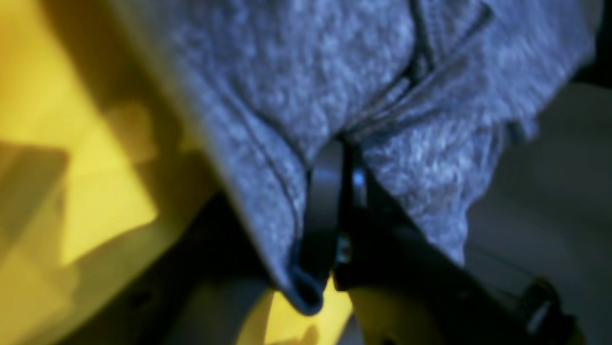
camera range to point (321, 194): 0.09m.
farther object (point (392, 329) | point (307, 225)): Point (307, 225).
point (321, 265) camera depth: 0.10m.
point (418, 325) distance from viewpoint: 0.06m.
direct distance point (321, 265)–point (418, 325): 0.04m.
